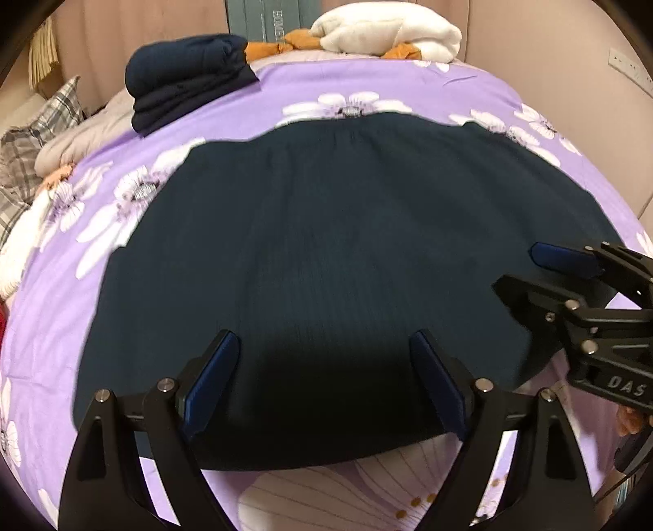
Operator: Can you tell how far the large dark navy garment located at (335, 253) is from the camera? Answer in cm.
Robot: 15.1
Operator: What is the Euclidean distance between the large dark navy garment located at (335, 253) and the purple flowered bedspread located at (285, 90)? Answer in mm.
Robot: 499
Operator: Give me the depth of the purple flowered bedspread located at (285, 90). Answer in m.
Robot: 0.452
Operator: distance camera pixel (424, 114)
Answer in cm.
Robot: 36.2
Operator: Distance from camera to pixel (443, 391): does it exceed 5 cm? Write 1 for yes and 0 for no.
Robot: 1
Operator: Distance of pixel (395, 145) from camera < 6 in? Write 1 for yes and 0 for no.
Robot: 0
